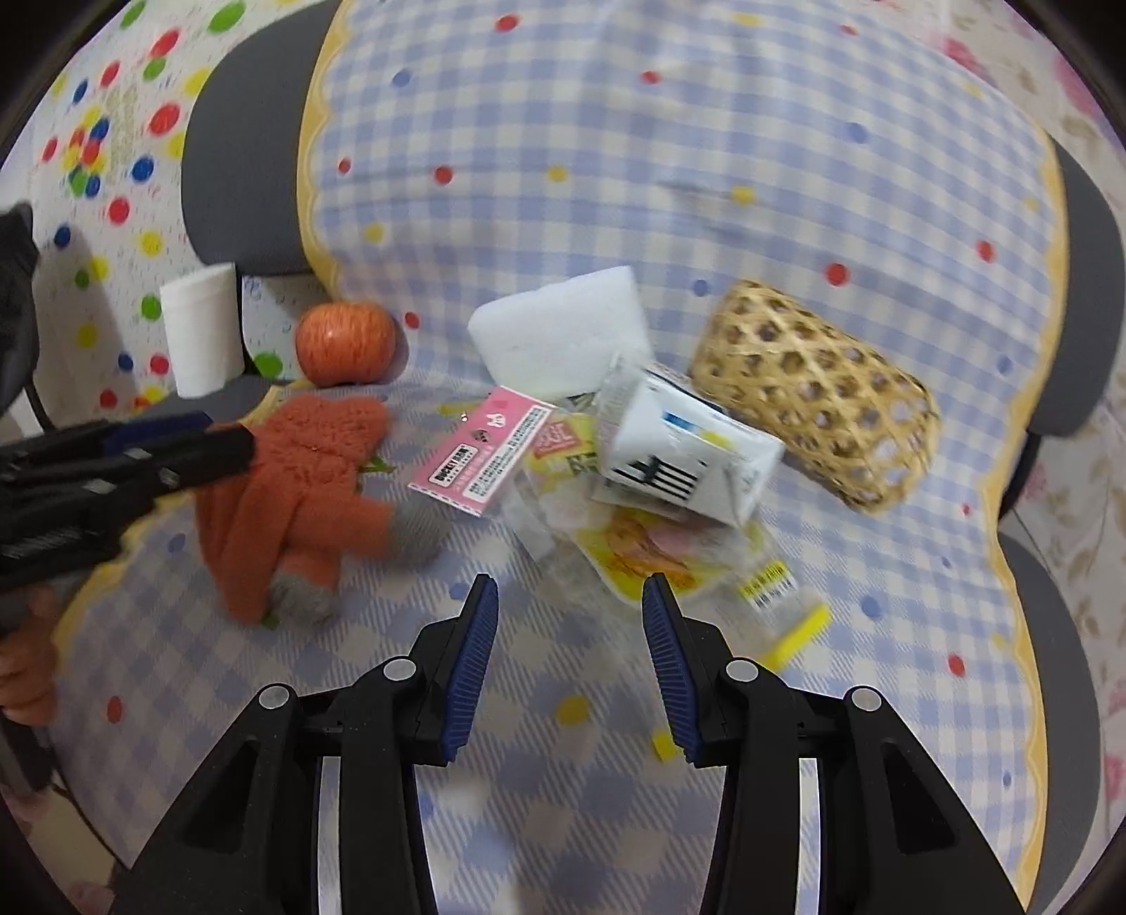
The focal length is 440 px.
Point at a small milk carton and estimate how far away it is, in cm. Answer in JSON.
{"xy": [694, 458], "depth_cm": 16.0}
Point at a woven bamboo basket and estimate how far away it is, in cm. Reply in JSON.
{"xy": [817, 395], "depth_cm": 17.9}
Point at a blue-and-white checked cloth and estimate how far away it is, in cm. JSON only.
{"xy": [704, 141], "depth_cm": 18.4}
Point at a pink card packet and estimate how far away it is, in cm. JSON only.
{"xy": [486, 451], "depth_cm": 20.3}
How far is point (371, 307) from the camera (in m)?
0.278
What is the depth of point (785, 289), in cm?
22.3
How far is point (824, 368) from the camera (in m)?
0.176
